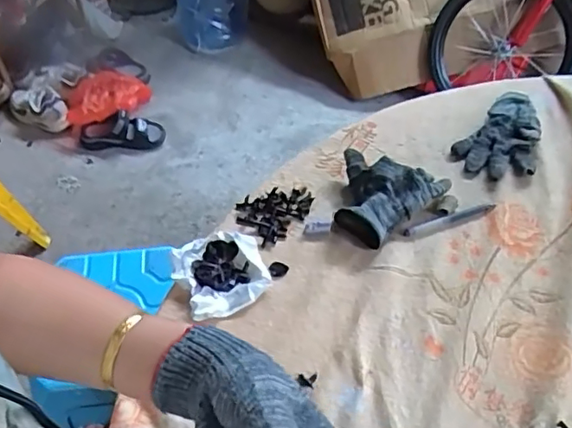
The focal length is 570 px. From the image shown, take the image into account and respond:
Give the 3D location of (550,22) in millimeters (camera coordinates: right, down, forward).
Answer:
(969, -695, 2129)

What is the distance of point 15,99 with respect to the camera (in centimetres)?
218.8

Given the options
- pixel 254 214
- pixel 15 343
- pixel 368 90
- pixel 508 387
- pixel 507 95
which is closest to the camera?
pixel 15 343

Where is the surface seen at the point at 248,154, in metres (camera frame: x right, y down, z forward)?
(-0.131, -0.209, 2.037)

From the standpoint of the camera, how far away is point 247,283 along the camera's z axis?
0.62 m

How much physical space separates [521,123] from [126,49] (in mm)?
2202

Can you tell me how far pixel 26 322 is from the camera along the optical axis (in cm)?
37.7

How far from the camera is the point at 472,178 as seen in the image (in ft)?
2.42

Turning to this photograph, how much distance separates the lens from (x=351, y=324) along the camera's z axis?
1.968ft

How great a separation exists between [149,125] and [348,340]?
1.68 meters

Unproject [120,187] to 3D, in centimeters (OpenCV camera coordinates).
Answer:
(-56.1, -8.8, 194.6)

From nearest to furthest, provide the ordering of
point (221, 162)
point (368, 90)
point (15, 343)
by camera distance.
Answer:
point (15, 343) → point (221, 162) → point (368, 90)

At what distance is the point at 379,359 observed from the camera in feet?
1.87

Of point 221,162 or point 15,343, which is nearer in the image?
point 15,343

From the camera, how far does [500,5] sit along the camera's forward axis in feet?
6.95

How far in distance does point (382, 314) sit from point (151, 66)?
2127 millimetres

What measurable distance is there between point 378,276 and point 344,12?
1868 millimetres

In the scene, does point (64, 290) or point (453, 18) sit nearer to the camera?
point (64, 290)

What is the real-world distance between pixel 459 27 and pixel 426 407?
1.89 metres

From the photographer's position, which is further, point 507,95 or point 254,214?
point 507,95

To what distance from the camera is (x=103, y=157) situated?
2.05 meters

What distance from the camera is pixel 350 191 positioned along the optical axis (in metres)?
0.72

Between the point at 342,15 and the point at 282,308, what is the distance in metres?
1.91
